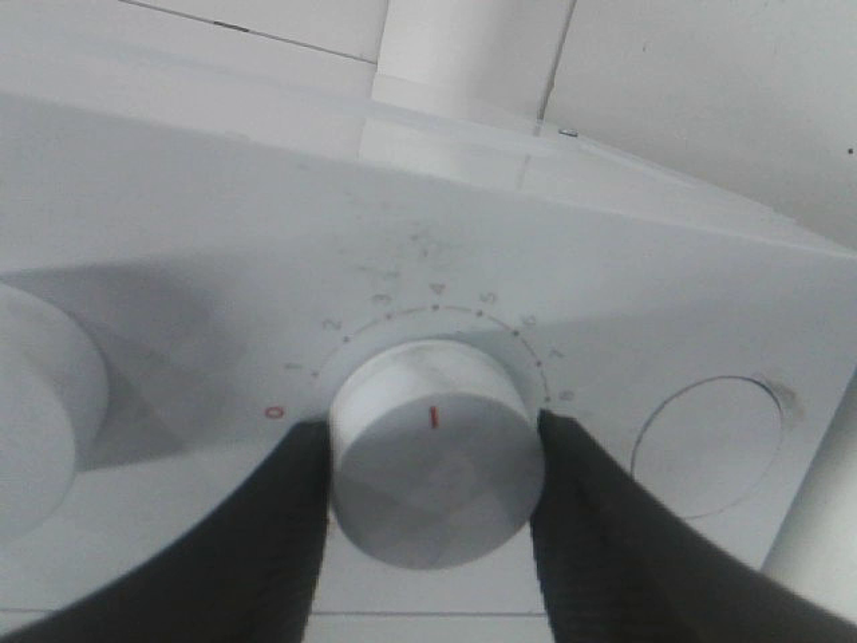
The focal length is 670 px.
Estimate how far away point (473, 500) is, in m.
0.112
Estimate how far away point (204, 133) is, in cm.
10.1
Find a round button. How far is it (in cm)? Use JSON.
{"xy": [438, 462], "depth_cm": 10.8}
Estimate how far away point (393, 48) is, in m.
0.820
